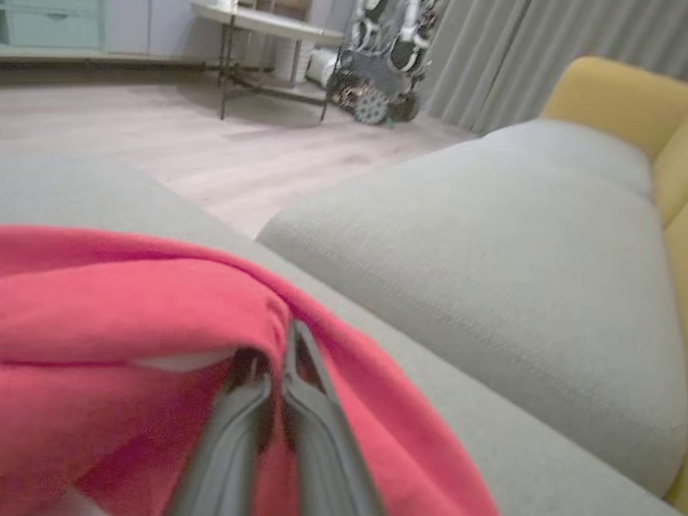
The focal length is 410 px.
> Which is closer to where the photo was taken from, point [443, 383] or point [205, 91]?
point [443, 383]
> Tell me which of point [158, 22] and point [562, 45] sits nearer to the lens.
point [158, 22]
> Tell me the distance from the viewpoint to point [520, 208]. Use metres. Number only.
0.78
> How much is the distance from point [562, 45] to point [205, 91]? Use metres. Number only.
2.40
> What distance separates point [308, 271] from the camera? Use metres. Number only.
0.55
> depth of point [43, 127]
Use metres. Number only.
1.42
